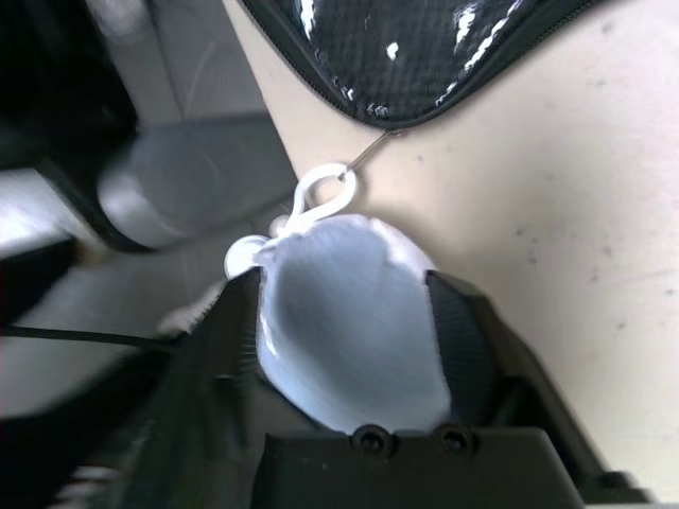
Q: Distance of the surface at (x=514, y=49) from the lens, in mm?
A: approximately 175 millimetres
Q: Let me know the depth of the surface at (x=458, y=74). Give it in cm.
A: approximately 18.3 centimetres
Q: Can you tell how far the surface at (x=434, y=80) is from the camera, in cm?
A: approximately 18.7 centimetres
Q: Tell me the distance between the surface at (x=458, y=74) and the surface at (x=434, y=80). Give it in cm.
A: approximately 1.1 centimetres
